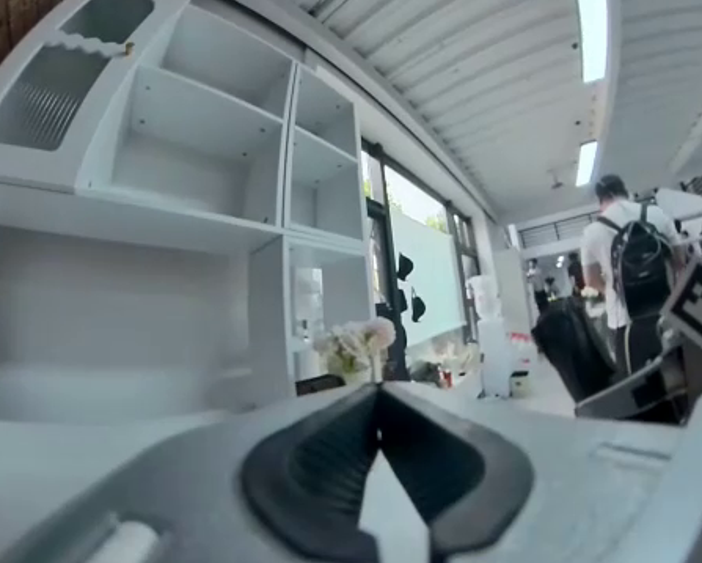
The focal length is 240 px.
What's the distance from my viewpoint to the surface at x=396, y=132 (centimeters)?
172.6 cm.

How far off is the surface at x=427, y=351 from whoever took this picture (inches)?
82.3 in.

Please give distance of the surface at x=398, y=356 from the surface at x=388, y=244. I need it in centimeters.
80.7 cm.

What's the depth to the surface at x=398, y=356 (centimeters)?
158.2 cm.

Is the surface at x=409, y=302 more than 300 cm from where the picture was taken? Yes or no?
No.

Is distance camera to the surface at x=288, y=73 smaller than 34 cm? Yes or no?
No.

